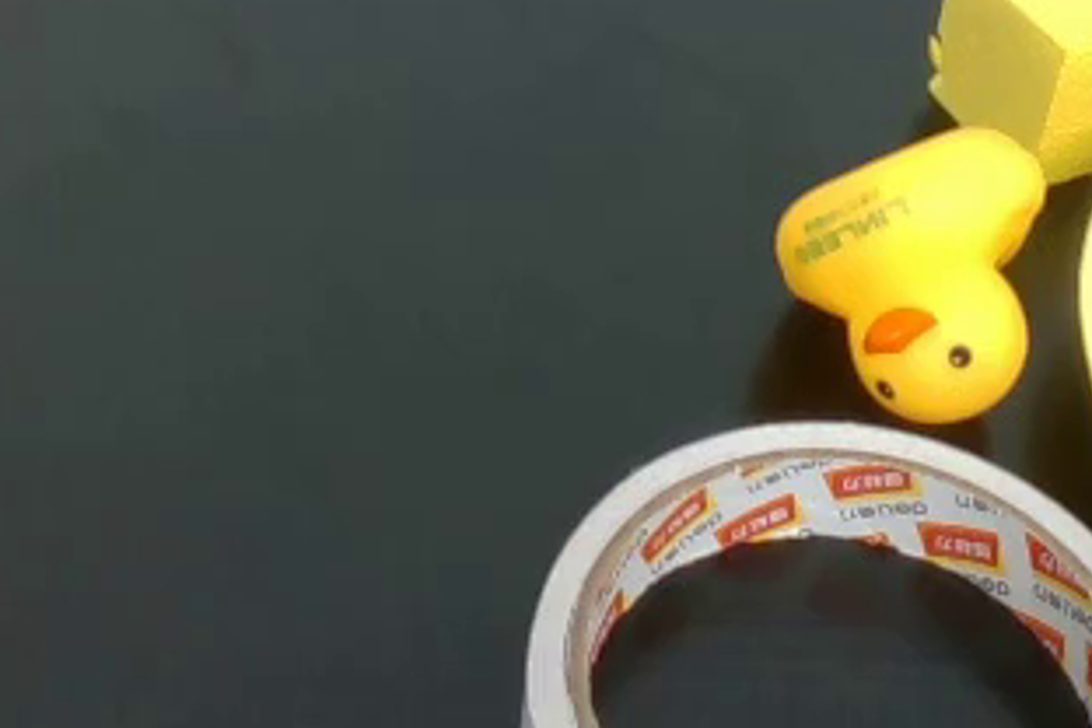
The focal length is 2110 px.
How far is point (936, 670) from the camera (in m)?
0.31
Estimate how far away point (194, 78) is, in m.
0.40
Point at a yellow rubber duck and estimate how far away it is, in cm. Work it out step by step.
Pixel: (901, 246)
Endpoints: (885, 160), (990, 404)
Size in pixels = sqrt((990 - 885)^2 + (404 - 160)^2) = 266 px
Actual size: about 4.5 cm
Distance = focal length * actual size / size in pixels = 2110 * 4.5 / 266 = 35.7 cm
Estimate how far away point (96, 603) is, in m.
0.30
